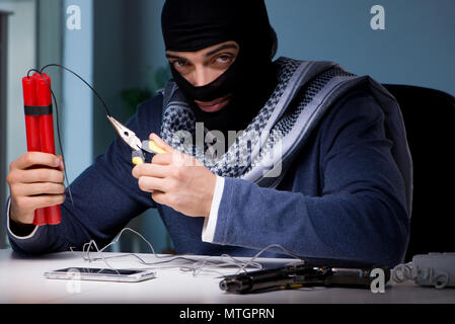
1. does the gray keffiyeh scarf at (x=279, y=123) sit further than 3 feet away from the lens
yes
2. does the red explosive wrapping at (x=41, y=132) sit further than 2 feet away from the lens
yes
3. does the detonator wire at (x=185, y=258) sit further than 10 feet away from the lens
no
4. does the tool on table at (x=299, y=278) sit further than 3.3 feet away from the lens
yes
5. does the blue jacket sleeve at (x=338, y=204) sit further than 3 feet away from the lens
yes
